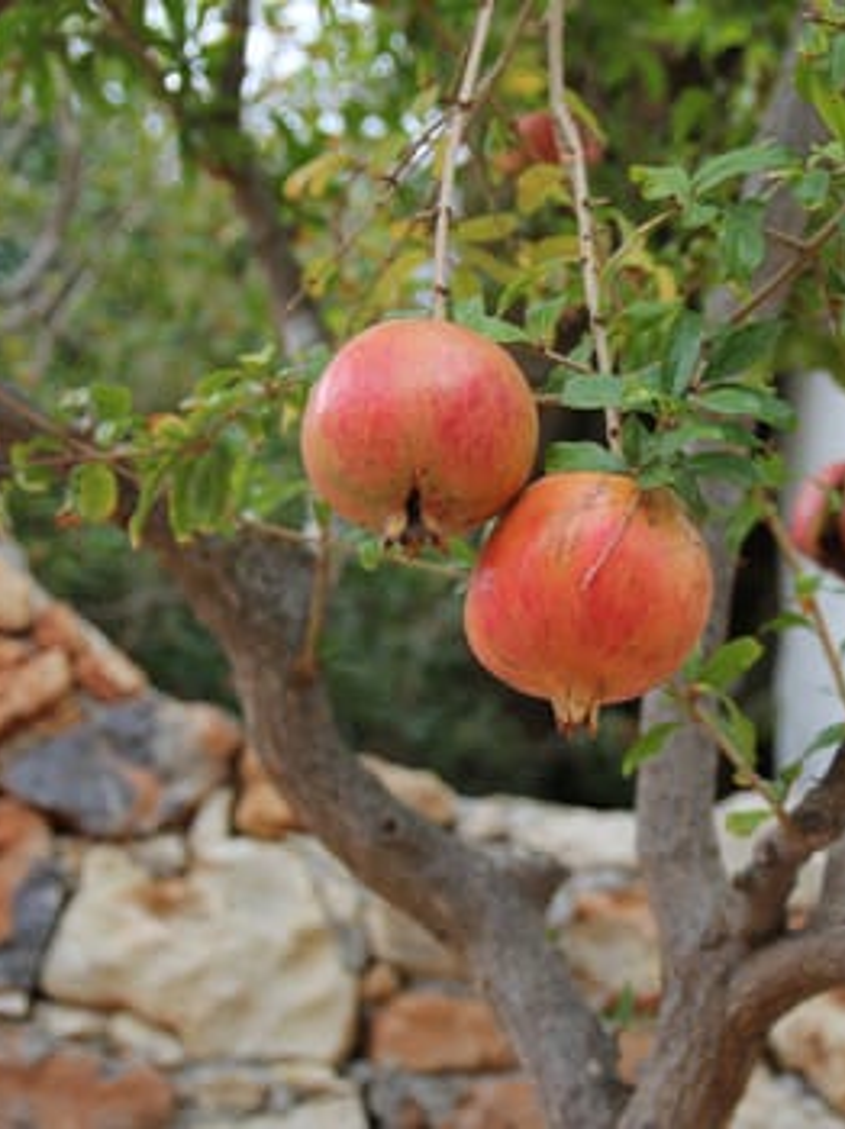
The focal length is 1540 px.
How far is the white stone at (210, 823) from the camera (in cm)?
200.8
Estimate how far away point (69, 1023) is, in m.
1.889
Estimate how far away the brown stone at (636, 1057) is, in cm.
201.0
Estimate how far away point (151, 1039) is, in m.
1.901
